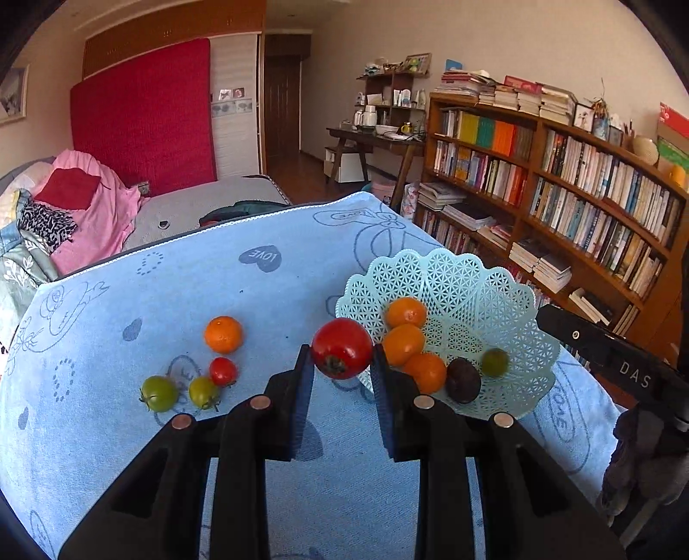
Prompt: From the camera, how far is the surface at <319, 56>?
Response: 316 cm from the camera.

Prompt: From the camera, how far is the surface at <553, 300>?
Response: 102 cm from the camera.

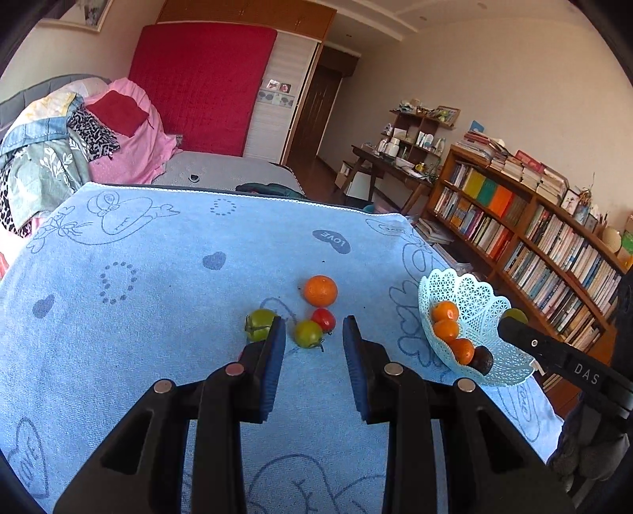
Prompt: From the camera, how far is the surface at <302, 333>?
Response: 23 cm from the camera.

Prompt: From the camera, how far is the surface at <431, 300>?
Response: 33 cm from the camera.

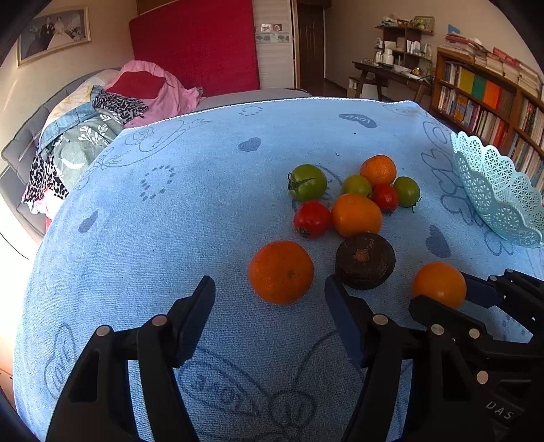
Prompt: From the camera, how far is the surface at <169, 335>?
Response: 7 cm from the camera.

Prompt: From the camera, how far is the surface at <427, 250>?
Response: 15 cm from the camera.

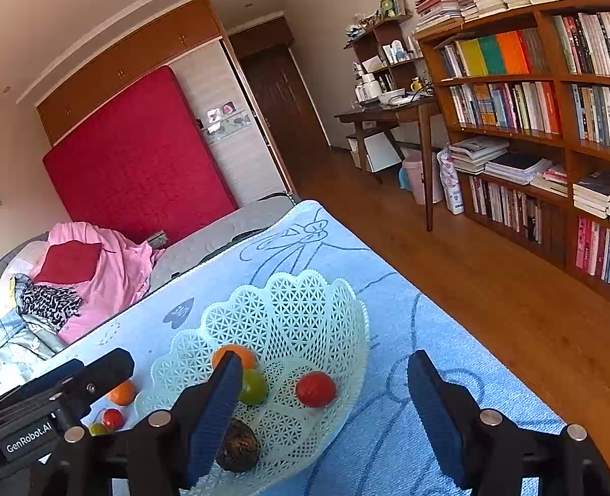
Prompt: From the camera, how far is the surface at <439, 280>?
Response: 136 cm from the camera.

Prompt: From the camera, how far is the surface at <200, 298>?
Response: 47 cm from the camera.

